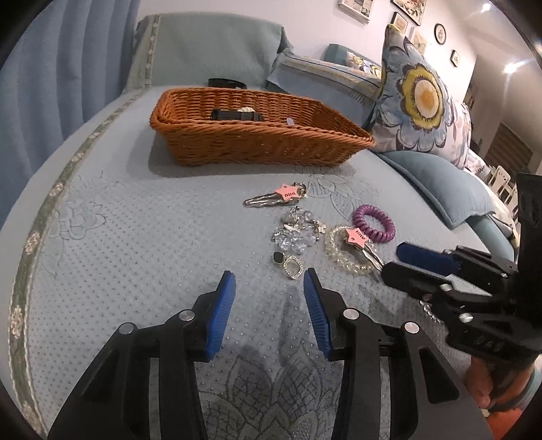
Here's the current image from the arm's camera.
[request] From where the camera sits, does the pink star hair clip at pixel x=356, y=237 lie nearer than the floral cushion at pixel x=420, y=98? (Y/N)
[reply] Y.
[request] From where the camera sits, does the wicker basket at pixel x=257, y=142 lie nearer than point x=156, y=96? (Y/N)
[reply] Y.
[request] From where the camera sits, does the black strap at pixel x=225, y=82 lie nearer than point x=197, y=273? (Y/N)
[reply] N.
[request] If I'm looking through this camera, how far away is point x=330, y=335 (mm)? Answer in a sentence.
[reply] Point x=330, y=335 is at a depth of 67 mm.
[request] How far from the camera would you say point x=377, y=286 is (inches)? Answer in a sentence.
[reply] Along the camera's viewing axis, point x=377, y=286 is 6.1 in out.
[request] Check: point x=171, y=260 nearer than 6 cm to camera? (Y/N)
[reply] N.
